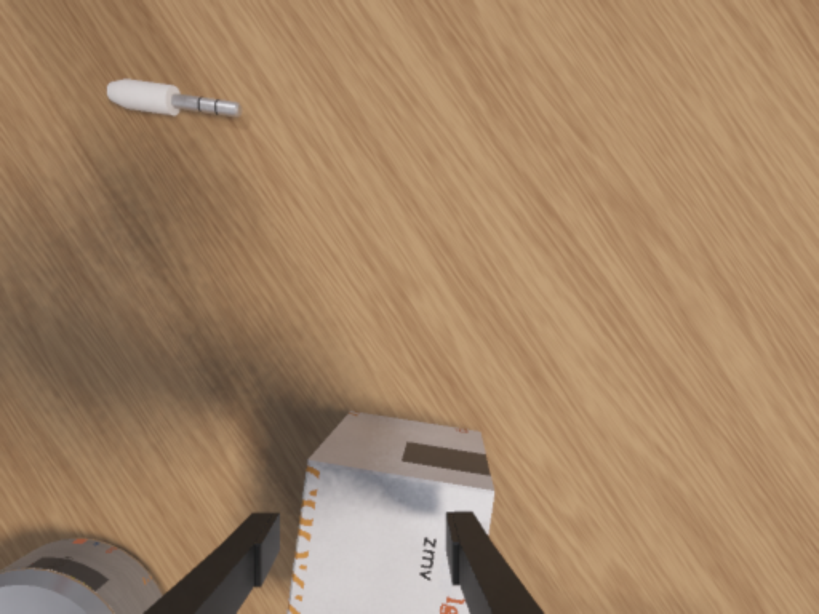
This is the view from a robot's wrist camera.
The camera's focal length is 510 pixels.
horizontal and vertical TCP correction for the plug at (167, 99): 89 mm left, 147 mm up.
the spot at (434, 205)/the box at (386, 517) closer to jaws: The box at (386, 517).
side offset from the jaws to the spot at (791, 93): 169 mm right.
